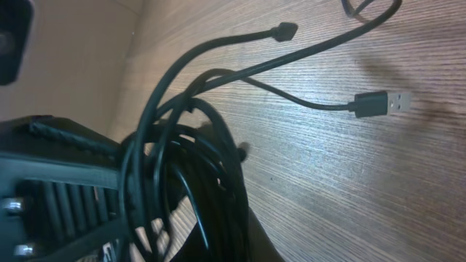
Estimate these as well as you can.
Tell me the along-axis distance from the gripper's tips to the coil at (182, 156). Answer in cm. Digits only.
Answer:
1.0
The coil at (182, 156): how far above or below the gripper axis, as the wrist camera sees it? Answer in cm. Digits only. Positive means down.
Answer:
-2.2
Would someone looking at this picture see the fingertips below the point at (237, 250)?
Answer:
no
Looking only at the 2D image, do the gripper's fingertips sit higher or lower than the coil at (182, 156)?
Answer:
lower
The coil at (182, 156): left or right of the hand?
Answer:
left
